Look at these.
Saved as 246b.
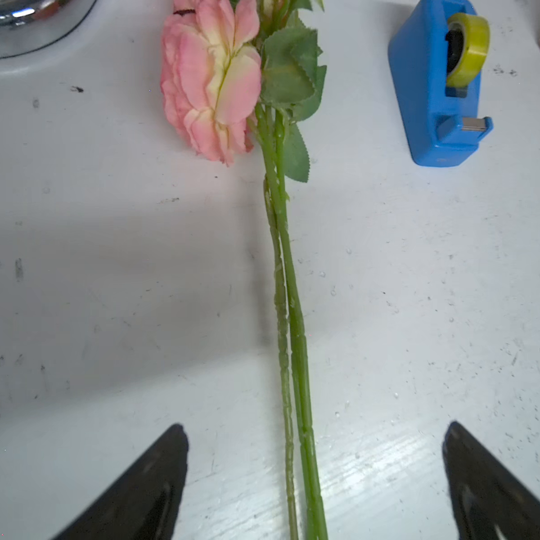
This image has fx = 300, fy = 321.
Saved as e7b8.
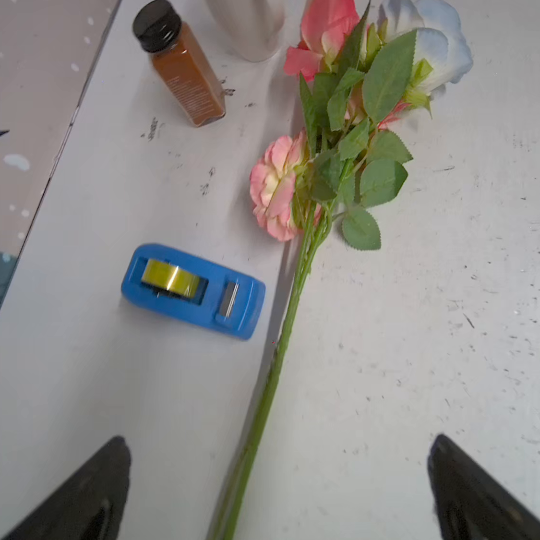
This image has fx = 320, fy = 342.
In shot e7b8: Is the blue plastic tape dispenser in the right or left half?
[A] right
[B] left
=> B
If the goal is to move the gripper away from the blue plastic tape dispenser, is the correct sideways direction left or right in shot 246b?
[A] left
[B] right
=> A
